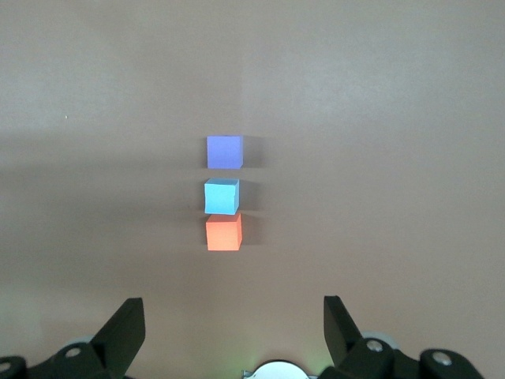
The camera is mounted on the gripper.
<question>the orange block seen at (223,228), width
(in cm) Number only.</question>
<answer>6.7</answer>
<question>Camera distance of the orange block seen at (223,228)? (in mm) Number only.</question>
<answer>603</answer>
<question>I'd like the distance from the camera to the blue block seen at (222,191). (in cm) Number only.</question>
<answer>58.7</answer>
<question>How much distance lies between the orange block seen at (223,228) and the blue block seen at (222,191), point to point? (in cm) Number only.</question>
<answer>7.5</answer>
